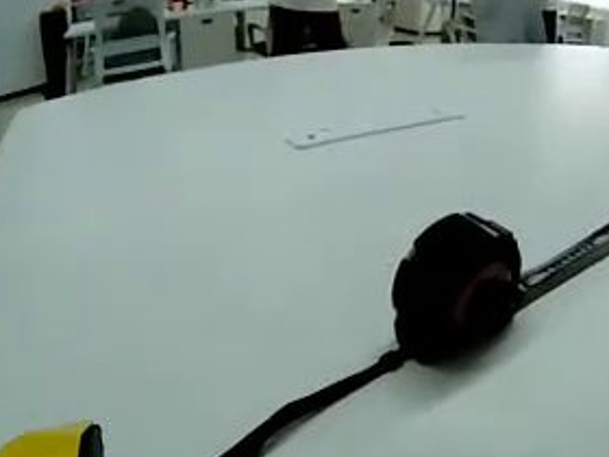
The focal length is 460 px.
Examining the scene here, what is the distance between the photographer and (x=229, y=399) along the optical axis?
0.268 meters

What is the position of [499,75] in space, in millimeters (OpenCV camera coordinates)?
(439, -356, 951)

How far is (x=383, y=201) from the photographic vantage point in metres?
0.463

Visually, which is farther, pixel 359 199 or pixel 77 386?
pixel 359 199

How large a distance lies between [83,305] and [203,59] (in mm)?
3266

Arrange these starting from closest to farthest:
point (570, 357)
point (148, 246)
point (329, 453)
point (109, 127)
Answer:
point (329, 453) < point (570, 357) < point (148, 246) < point (109, 127)

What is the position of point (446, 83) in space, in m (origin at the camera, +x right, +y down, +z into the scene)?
(0.284, -0.297, 0.876)

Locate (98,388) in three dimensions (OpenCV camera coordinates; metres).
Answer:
(-0.141, 0.105, 0.275)

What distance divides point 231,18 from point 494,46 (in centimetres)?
248.0

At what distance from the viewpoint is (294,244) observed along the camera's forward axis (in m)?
0.404

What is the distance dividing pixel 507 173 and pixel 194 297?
0.383 m

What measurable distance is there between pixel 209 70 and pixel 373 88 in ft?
1.357

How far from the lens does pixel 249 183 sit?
1.671 feet

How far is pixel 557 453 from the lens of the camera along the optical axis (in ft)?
0.679

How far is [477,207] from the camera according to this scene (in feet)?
1.453

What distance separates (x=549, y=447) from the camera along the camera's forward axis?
21.2 cm

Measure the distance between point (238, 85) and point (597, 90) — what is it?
81.0 centimetres

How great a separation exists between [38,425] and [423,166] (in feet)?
1.555

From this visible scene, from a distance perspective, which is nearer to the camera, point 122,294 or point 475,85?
point 122,294

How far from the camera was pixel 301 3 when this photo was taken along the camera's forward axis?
8.760ft

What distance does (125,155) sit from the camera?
605 mm

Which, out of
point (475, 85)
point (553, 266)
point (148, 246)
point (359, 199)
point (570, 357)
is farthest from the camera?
point (475, 85)

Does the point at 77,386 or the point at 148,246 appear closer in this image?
the point at 77,386
